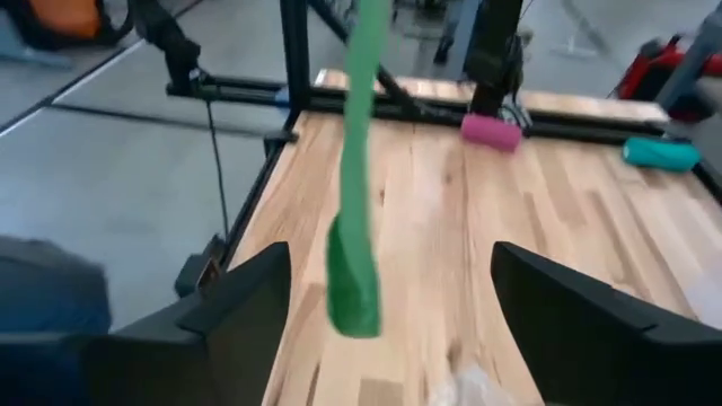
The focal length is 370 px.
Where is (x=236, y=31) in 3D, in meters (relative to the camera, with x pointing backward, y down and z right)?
(-2.929, -1.369, -0.990)

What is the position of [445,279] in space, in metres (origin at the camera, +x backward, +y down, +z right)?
(-0.467, 0.100, 0.110)

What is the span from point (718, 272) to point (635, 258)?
4.09 inches

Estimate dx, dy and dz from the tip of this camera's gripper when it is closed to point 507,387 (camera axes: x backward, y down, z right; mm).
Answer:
(-267, 175, 143)

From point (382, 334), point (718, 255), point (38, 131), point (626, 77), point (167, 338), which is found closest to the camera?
point (167, 338)

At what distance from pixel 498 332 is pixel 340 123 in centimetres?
46.4

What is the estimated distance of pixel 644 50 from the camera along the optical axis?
2.17 m

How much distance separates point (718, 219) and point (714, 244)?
0.211ft

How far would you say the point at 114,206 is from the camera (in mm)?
1582

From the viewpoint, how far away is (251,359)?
0.248 feet

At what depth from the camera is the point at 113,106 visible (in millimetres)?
2125

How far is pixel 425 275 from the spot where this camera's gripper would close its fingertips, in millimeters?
377

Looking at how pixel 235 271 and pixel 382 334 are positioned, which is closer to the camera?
pixel 235 271

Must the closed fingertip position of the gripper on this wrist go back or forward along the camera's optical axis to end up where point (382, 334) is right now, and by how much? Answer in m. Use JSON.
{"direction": "forward", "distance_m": 0.303}

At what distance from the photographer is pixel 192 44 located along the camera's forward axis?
69.7cm

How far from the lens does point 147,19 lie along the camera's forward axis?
632 mm

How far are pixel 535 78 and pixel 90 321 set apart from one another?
2.78m

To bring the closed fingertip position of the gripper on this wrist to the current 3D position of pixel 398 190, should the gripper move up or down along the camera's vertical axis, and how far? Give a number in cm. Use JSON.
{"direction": "up", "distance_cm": 3.6}

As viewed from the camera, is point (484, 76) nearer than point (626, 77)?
Yes

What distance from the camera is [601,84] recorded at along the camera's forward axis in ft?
8.31

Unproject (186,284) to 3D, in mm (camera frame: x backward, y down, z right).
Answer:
(-389, 90, -184)

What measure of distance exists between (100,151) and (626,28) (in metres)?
4.21

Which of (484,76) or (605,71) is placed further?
(605,71)

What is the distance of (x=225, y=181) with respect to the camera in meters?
1.72

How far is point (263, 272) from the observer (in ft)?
0.27

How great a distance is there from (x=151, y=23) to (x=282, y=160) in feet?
1.10

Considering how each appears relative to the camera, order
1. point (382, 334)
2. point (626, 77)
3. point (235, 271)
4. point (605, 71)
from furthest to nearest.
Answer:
point (605, 71), point (626, 77), point (382, 334), point (235, 271)
